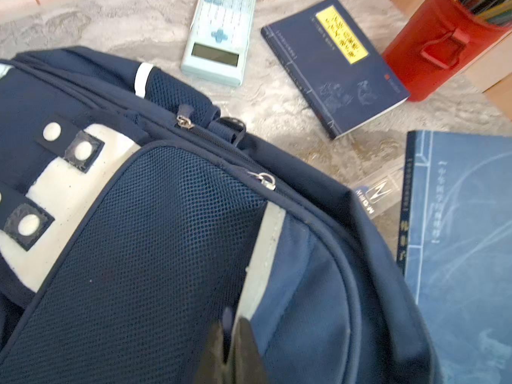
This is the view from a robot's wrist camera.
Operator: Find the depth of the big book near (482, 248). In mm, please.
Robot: About 162 mm
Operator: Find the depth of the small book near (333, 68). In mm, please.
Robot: About 360 mm
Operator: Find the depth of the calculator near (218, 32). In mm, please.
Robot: About 342 mm
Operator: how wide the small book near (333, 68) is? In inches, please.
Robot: About 7.4 in
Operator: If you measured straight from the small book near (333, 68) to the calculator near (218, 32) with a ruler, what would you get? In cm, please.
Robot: About 16.7 cm
